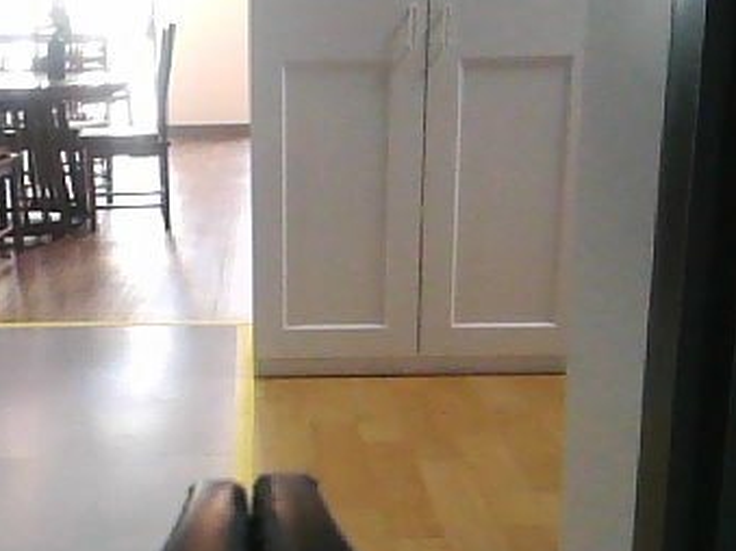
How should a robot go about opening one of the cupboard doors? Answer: Grip the handle near the door's top inner edge and pull it gently outward, keeping clear of the door's swing.
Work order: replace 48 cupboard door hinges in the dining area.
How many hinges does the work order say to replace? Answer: 48 hinges
Given the point near (728, 352) and the white panelled cabinet near (424, 92), return the one closer to the camera. Answer: the point near (728, 352)
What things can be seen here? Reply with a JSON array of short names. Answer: ["cabinet", "door handles", "chairs", "table", "floor", "wall", "gripper fingers"]
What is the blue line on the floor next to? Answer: The line on the floor is yellow, not blue, and it runs next to the grey patch of floor.
